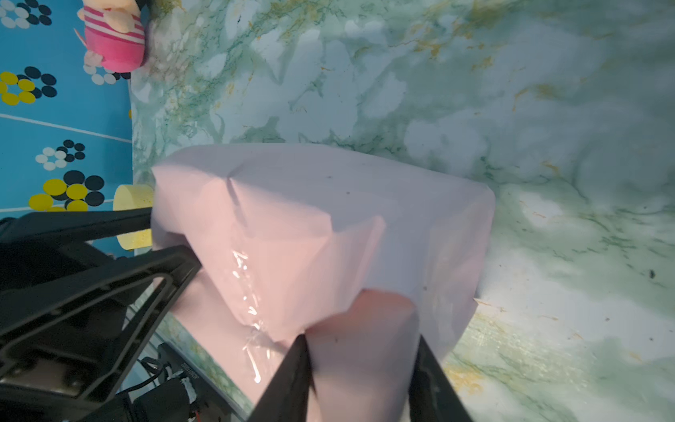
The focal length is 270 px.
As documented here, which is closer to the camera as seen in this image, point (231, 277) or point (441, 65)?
point (231, 277)

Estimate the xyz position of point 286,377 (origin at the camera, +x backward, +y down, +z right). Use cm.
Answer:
(-7.5, 4.1, -1.4)

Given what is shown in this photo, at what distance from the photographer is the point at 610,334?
5.80 inches

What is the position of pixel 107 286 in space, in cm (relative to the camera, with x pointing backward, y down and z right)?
(-12.9, 3.2, -10.4)

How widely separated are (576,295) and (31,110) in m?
0.755

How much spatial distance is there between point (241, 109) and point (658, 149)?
0.344 meters

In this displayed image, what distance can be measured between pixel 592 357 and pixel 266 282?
0.618 feet

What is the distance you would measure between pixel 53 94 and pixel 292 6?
0.504 meters

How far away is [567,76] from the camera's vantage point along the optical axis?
145 millimetres

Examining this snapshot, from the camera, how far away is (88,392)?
14.3cm

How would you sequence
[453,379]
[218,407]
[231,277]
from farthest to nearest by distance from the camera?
[218,407], [453,379], [231,277]

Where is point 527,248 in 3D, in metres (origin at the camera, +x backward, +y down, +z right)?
(-0.166, 0.022, 0.120)

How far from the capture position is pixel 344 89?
23.1 centimetres

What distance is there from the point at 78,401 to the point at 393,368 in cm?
16.4

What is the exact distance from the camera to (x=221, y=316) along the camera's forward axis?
0.434 ft

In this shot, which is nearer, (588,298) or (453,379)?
(588,298)

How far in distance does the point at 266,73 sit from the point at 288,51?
36 mm

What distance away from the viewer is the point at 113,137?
550mm

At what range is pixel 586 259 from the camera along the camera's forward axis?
150mm

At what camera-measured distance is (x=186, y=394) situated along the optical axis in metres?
0.428

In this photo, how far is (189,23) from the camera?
0.364 metres

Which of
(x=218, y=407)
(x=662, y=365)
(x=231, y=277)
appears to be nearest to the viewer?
(x=231, y=277)

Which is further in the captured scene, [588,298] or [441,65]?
[441,65]
